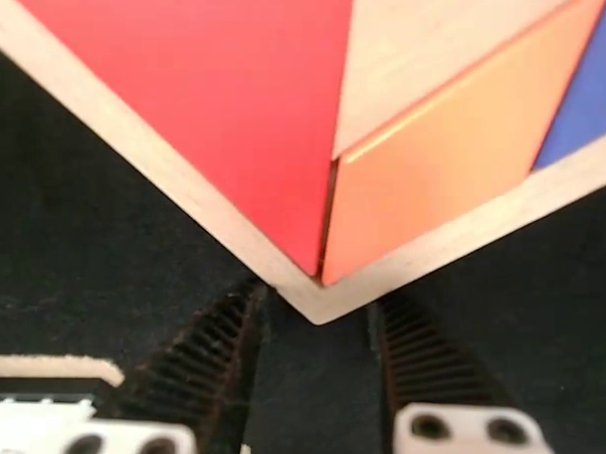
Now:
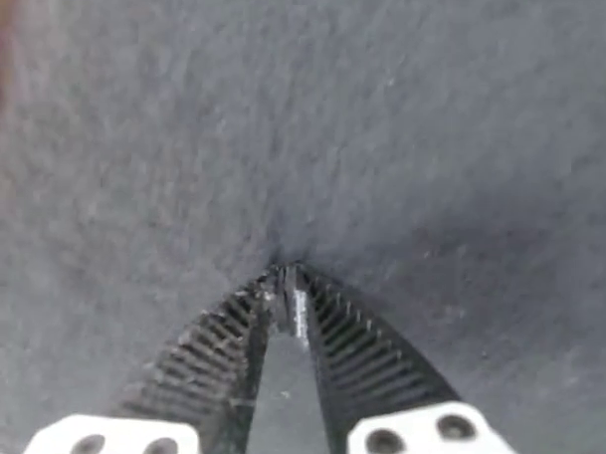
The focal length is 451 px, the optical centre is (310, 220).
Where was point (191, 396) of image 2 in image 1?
moved
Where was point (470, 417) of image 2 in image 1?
on the gripper
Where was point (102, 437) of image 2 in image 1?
on the gripper
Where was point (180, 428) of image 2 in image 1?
on the gripper
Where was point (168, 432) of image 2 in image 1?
on the gripper
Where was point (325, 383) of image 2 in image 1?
on the gripper
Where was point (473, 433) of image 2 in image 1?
on the gripper
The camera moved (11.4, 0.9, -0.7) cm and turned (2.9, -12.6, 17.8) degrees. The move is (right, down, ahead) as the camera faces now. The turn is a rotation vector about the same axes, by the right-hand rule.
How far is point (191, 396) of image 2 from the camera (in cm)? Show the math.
In image 1: it moved, so can't triangulate
Depth by eye ≈ 8.5 cm
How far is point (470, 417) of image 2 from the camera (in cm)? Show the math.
In image 1: it moves with the camera, so can't triangulate
Depth by eye ≈ 7.6 cm
